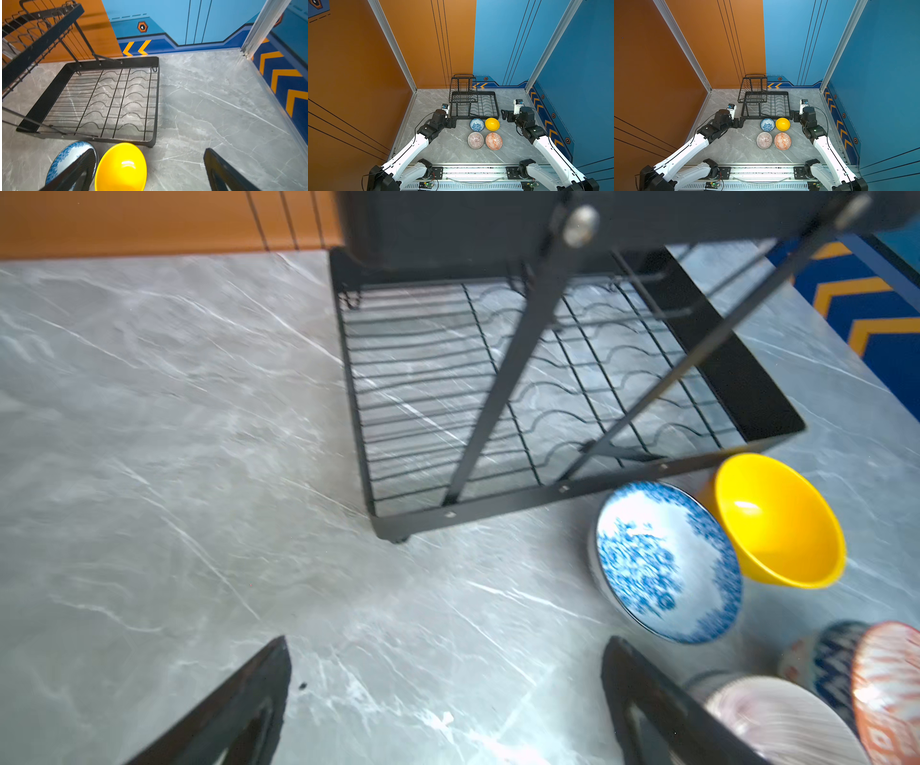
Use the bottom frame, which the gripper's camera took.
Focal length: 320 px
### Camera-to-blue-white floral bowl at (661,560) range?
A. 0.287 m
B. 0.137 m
A. 0.287 m

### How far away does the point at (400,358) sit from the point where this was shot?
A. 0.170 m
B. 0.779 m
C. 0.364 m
C. 0.364 m

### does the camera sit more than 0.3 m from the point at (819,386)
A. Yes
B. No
A. Yes

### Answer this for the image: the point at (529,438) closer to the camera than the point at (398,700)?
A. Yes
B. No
B. No

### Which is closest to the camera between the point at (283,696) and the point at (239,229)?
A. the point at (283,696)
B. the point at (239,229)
A. the point at (283,696)

